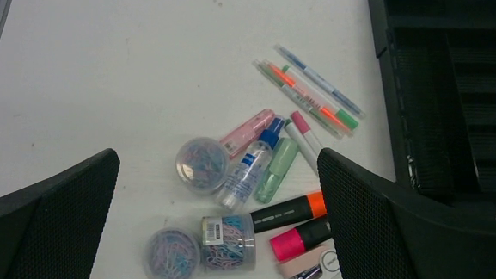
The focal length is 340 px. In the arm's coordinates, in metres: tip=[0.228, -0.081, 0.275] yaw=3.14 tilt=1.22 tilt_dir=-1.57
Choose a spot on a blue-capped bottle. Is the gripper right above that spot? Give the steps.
Blue-capped bottle: at (241, 182)
Where the gripper would land: (220, 218)
Offset right in the picture ≈ 0.022 m
Offset up in the picture ≈ 0.040 m
Picture right, in the arm's axes = (cos(yaw), sin(yaw)) = (cos(3.14), sin(3.14)) = (-1.000, 0.002)
Picture up, in the arm's axes = (-sin(yaw), cos(yaw)) = (-0.002, -1.000)
Move = offset right × picture right + offset up × picture up = 0.022 × (-1.000, 0.002) + 0.040 × (-0.002, -1.000) = (-0.022, -0.040) m
New position = tip + move = (0.228, -0.081) + (-0.022, -0.040) = (0.206, -0.121) m
Distance to move = √((-0.022)² + (-0.040)²) = 0.046 m
Lined up (within 0.02 m)? 0.046 ≥ 0.02, so no
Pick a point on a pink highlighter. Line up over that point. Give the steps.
Pink highlighter: at (237, 141)
Where the gripper would land: (220, 218)
Offset right in the picture ≈ 0.019 m
Offset up in the picture ≈ 0.094 m
Picture right, in the arm's axes = (cos(yaw), sin(yaw)) = (cos(3.14), sin(3.14)) = (-1.000, 0.002)
Picture up, in the arm's axes = (-sin(yaw), cos(yaw)) = (-0.002, -1.000)
Move = offset right × picture right + offset up × picture up = 0.019 × (-1.000, 0.002) + 0.094 × (-0.002, -1.000) = (-0.019, -0.094) m
New position = tip + move = (0.228, -0.081) + (-0.019, -0.094) = (0.209, -0.175) m
Distance to move = √((-0.019)² + (-0.094)²) = 0.096 m
Lined up to begin with (within 0.02 m)? 0.096 ≥ 0.02, so no
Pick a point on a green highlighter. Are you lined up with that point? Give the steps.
Green highlighter: at (284, 152)
Where the gripper would land: (220, 218)
Offset right in the picture ≈ 0.078 m
Offset up in the picture ≈ 0.080 m
Picture right, in the arm's axes = (cos(yaw), sin(yaw)) = (cos(3.14), sin(3.14)) = (-1.000, 0.002)
Picture up, in the arm's axes = (-sin(yaw), cos(yaw)) = (-0.002, -1.000)
Move = offset right × picture right + offset up × picture up = 0.078 × (-1.000, 0.002) + 0.080 × (-0.002, -1.000) = (-0.078, -0.080) m
New position = tip + move = (0.228, -0.081) + (-0.078, -0.080) = (0.150, -0.161) m
Distance to move = √((-0.078)² + (-0.080)²) = 0.112 m
Lined up (within 0.02 m)? 0.112 ≥ 0.02, so no
